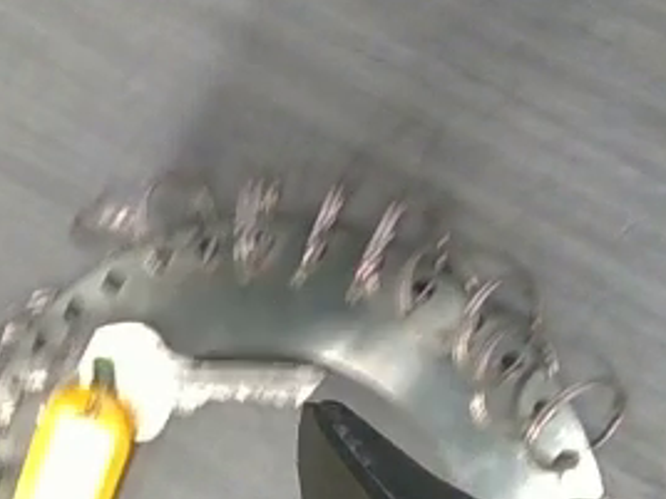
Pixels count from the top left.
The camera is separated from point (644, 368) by 7.8 inches.
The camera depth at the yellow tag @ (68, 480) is 8.2 inches.
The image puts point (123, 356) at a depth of 8.2 inches.
